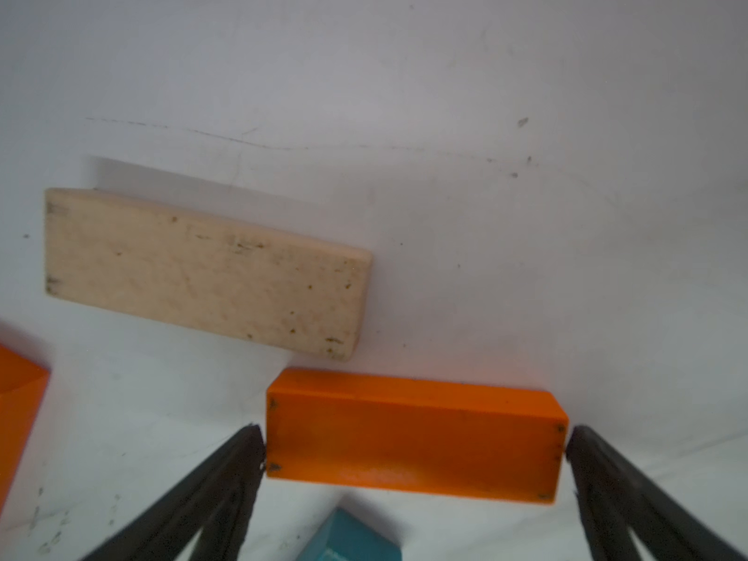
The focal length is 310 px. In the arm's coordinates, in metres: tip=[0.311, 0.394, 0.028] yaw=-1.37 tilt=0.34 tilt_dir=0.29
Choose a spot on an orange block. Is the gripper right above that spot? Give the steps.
Orange block: at (356, 429)
Going straight down, the gripper lands at: (414, 448)
Gap right in the image ≈ -0.018 m
Gap up in the image ≈ 0.007 m
Image right, in the arm's axes = (cos(yaw), sin(yaw)) = (cos(-1.37), sin(-1.37)) = (0.199, -0.980)
Image up, in the arm's axes = (-sin(yaw), cos(yaw)) = (0.980, 0.199)
Move = gap right × image right + gap up × image up = -0.018 × (0.199, -0.980) + 0.007 × (0.980, 0.199) = (0.003, 0.019) m
New position = tip + move = (0.311, 0.394) + (0.003, 0.019) = (0.314, 0.413) m
Distance to move = √(0.003² + 0.019²) = 0.019 m
Lined up (within 0.02 m)? 0.019 < 0.02, so yes
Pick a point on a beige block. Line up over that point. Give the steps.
Beige block: at (140, 258)
Going straight down, the gripper lands at: (414, 448)
Gap right in the image ≈ -0.076 m
Gap up in the image ≈ 0.053 m
Image right, in the arm's axes = (cos(yaw), sin(yaw)) = (cos(-1.37), sin(-1.37)) = (0.199, -0.980)
Image up, in the arm's axes = (-sin(yaw), cos(yaw)) = (0.980, 0.199)
Move = gap right × image right + gap up × image up = -0.076 × (0.199, -0.980) + 0.053 × (0.980, 0.199) = (0.037, 0.085) m
New position = tip + move = (0.311, 0.394) + (0.037, 0.085) = (0.348, 0.479) m
Distance to move = √(0.037² + 0.085²) = 0.093 m
Already lined up (within 0.02 m)? 0.093 ≥ 0.02, so no
